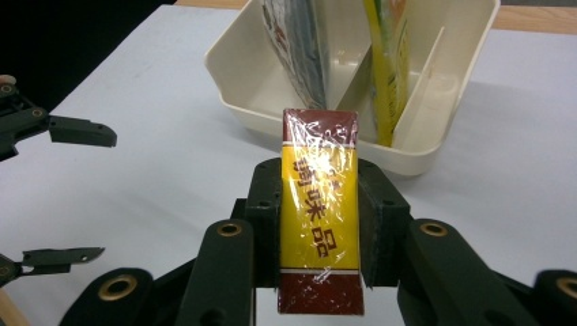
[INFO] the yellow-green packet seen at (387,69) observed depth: 7.1 inches.
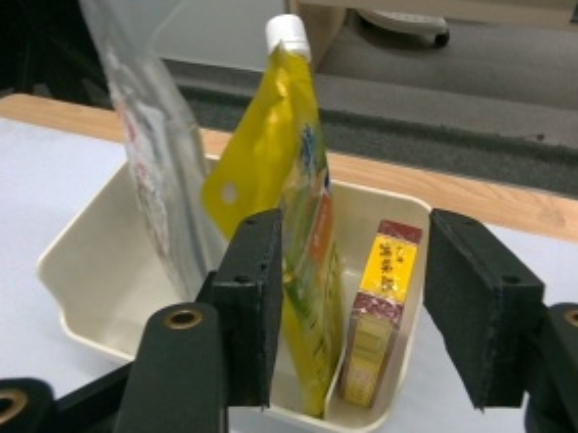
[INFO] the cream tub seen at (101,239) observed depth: 12.9 inches.
